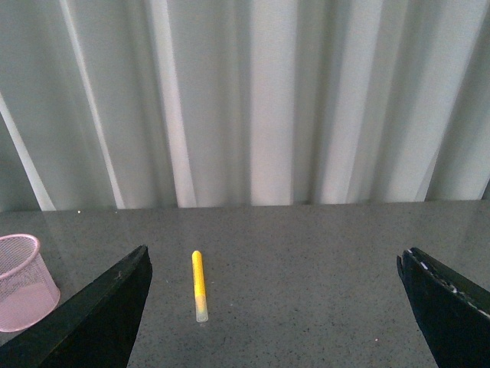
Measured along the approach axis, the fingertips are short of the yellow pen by 23.8 cm.
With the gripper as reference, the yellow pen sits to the left.
